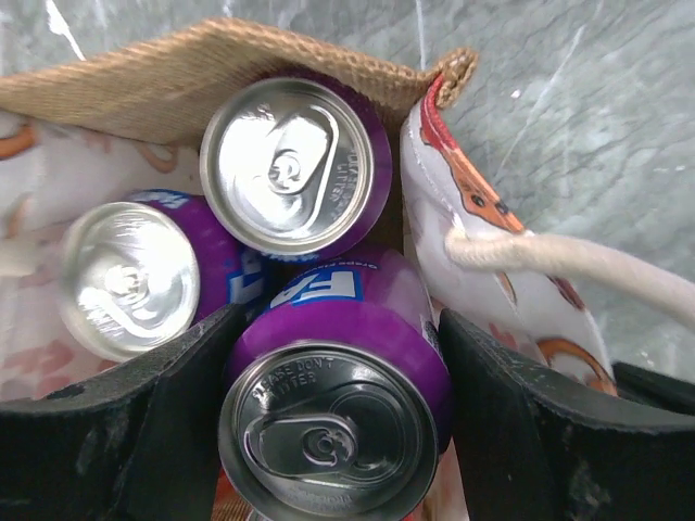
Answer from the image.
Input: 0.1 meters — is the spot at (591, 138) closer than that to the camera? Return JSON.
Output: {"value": false}
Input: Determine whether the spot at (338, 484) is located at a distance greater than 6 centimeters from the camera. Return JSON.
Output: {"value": true}
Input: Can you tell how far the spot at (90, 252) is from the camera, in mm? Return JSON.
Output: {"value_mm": 142}
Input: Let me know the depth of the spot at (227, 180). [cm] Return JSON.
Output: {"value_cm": 13.5}
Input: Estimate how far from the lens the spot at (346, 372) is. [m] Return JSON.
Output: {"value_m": 0.092}
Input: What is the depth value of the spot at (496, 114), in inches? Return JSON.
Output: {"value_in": 9.1}
